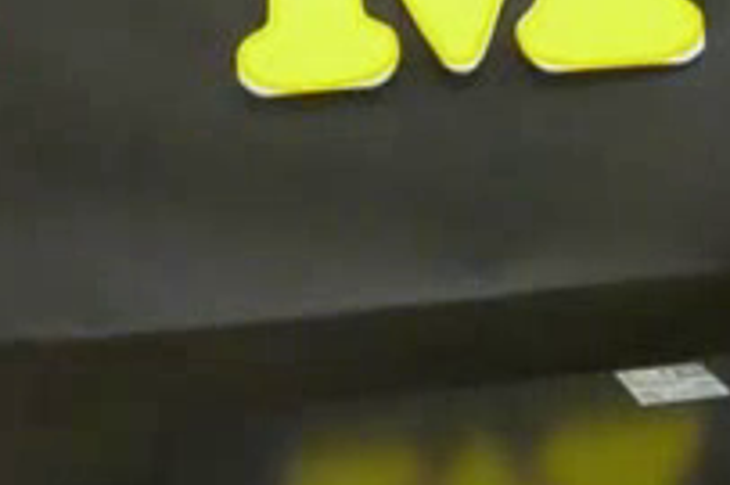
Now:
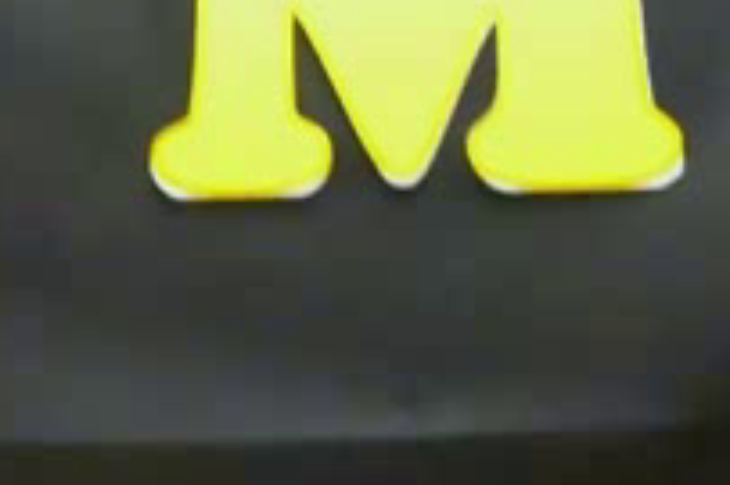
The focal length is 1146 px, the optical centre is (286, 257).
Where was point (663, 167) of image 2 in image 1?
[688, 44]
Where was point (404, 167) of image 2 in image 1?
[463, 56]
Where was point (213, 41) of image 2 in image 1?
out of view
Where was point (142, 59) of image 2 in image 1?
out of view
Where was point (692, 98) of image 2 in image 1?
out of view
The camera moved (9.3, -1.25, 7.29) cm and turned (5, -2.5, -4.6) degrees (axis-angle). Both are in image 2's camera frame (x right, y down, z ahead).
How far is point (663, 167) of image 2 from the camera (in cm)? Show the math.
Same point in image 1: (688, 44)
Lens distortion: too large to triangulate
Depth by eye ≈ 70.3 cm
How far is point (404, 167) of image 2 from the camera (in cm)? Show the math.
Same point in image 1: (463, 56)
Lens distortion: too large to triangulate
Depth by eye ≈ 69.4 cm
